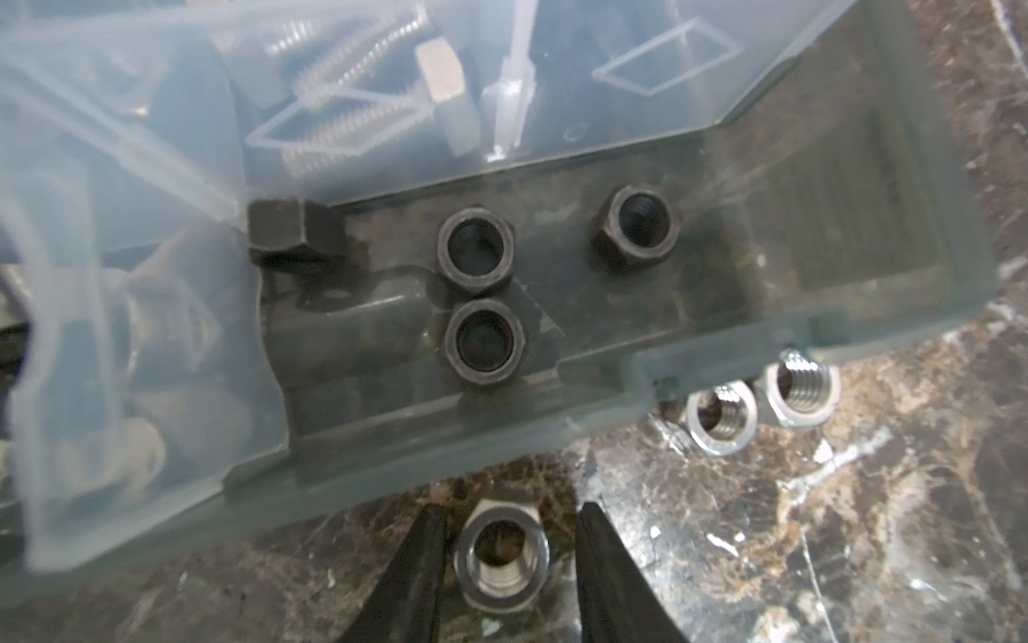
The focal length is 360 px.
Would the hexagonal silver nut go between two walls 5 centimeters apart?
(A) Yes (B) No
Answer: A
The translucent divider or the hexagonal silver nut, farther from camera?
(A) the translucent divider (B) the hexagonal silver nut
Answer: B
